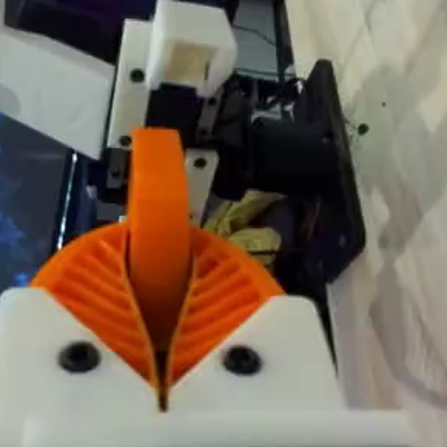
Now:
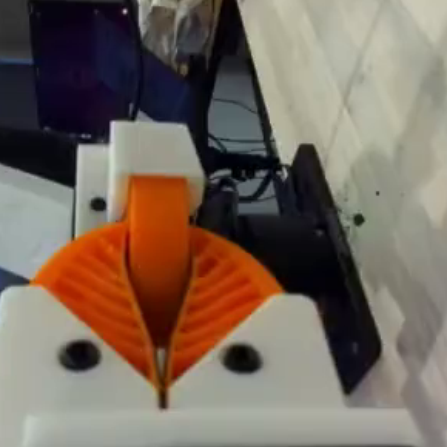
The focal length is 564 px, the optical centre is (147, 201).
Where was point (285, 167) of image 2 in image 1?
[301, 80]
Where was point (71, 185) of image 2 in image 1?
[113, 61]
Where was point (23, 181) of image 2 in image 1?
[66, 52]
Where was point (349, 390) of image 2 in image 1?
[331, 280]
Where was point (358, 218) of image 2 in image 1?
[362, 127]
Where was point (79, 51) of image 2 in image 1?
out of view
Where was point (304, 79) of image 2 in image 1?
out of view
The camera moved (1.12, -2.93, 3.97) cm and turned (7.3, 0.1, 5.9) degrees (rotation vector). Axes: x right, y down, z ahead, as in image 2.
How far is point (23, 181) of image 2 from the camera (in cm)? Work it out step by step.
Match in image 1: (66, 52)
Lens distortion: small
Corrected for the turn = (66, 52) rotated by (-7.3, -0.1, -5.9) degrees = (56, 135)
Disparity in y = 135 − 181 = -46 px
Pixels from centre = 135 − 201 = -66 px
Depth = (focal length × move down − pixels from centre × move ahead) ÷ disparity = (564 × (-2.93) − (-66) × 3.97) ÷ (-46) = (-1652.52 − (-262.02)) ÷ (-46) = -1390.5 ÷ (-46) = 30.2 cm
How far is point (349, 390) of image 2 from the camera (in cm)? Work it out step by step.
Match in image 1: (331, 280)
Lens distortion: small
Corrected for the turn = (331, 280) rotated by (-7.3, -0.1, -5.9) degrees = (345, 335)
Disparity in y = 335 − 390 = -55 px
Pixels from centre = 335 − 201 = 134 px
Depth = (focal length × move down − pixels from centre × move ahead) ÷ disparity = (564 × (-2.93) − 134 × 3.97) ÷ (-55) = (-1652.52 − 531.98) ÷ (-55) = -2184.5 ÷ (-55) = 39.7 cm
